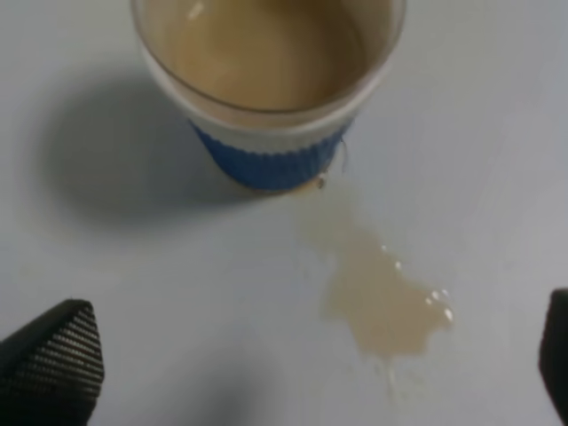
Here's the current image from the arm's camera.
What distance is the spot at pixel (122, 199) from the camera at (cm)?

Around 19.7 cm.

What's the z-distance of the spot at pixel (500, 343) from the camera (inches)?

Around 7.5 in.

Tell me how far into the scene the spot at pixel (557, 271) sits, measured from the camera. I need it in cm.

Around 20.0 cm.

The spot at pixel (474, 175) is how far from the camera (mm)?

Around 210 mm.

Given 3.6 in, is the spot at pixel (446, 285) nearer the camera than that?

Nope.

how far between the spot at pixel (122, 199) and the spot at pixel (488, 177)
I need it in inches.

Around 5.5 in.

